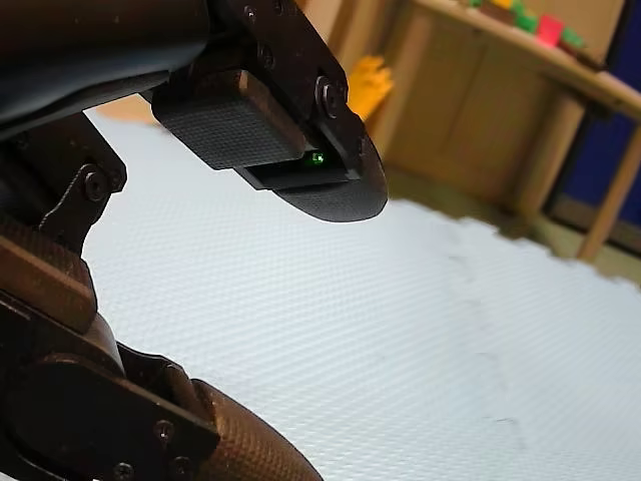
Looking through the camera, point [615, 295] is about 527 millimeters away.
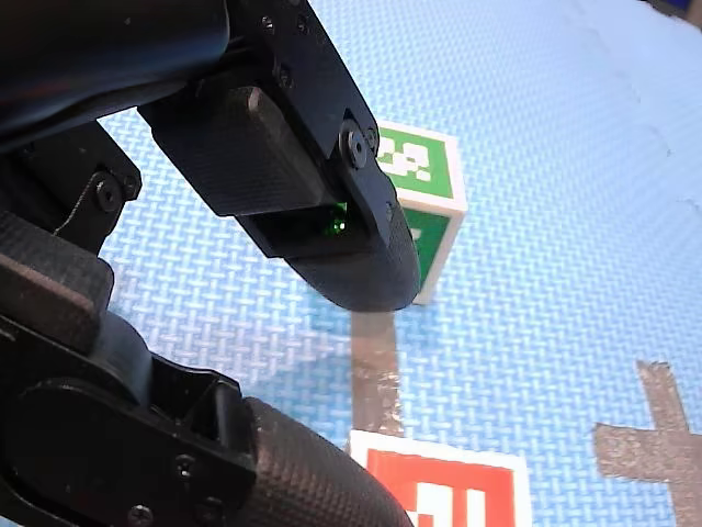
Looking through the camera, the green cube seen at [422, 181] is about 177 millimeters away.
